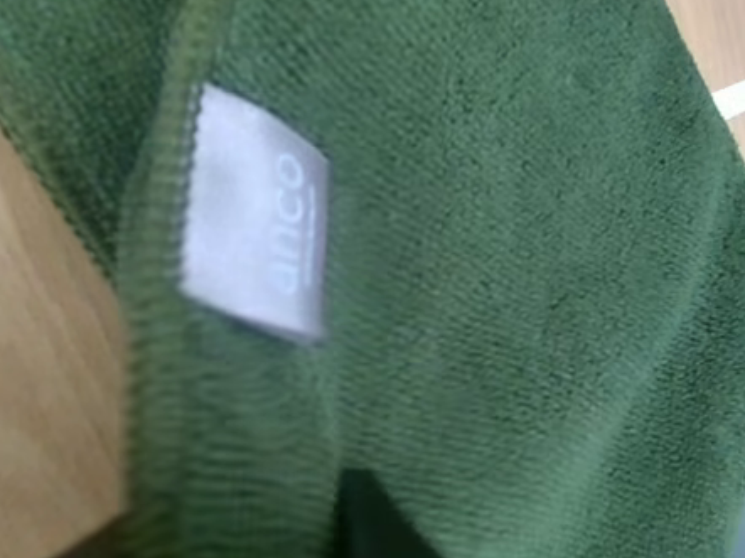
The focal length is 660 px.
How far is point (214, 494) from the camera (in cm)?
9.0
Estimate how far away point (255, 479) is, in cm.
9.4
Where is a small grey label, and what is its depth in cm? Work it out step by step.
Pixel: (253, 213)
Edges: (251, 324), (260, 107)
Span in pixels = √((260 − 251)² + (324 − 107)²) = 217 px
Real span ≈ 3.3 cm
Depth = focal length × real span / span in pixels = 660 × 3.3 / 217 = 10.0 cm
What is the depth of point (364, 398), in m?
0.121
